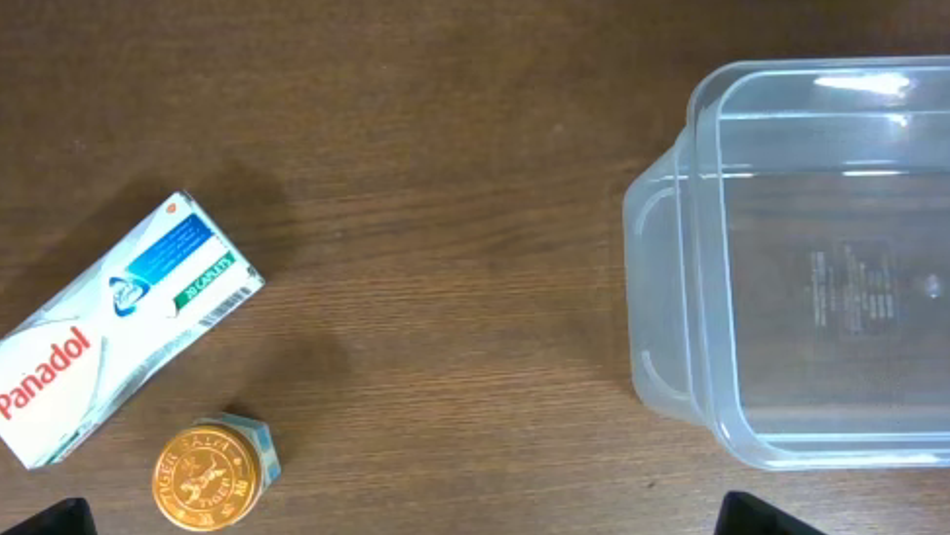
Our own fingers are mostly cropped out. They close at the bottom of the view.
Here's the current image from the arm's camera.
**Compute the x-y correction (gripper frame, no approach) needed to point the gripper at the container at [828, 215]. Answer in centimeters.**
Right 20.2 cm / down 2.3 cm.

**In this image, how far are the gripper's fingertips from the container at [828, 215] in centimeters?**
30.2 cm.

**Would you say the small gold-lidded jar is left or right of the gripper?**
Left.

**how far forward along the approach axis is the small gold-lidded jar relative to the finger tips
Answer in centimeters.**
11.3 cm.

